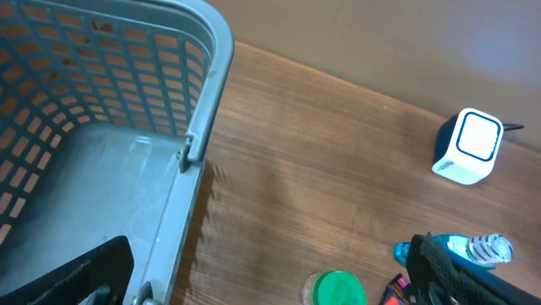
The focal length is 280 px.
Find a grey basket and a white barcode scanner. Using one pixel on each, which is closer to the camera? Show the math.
Grey basket: pixel (115, 63), depth ≈ 33.6 cm
White barcode scanner: pixel (470, 134), depth ≈ 51.0 cm
Comparison: 33.6 < 51.0
Closer to the camera: grey basket
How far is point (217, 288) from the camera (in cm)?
41.2
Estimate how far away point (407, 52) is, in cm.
52.8
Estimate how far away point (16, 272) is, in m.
0.371
